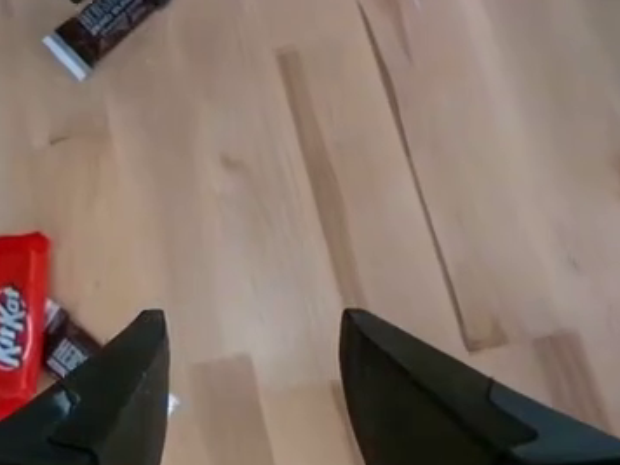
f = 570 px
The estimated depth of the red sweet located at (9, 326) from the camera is 0.237 metres.
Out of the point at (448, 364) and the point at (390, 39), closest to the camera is the point at (448, 364).
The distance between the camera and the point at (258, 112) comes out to 0.269 metres.
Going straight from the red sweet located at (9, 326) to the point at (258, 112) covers 0.151 metres.
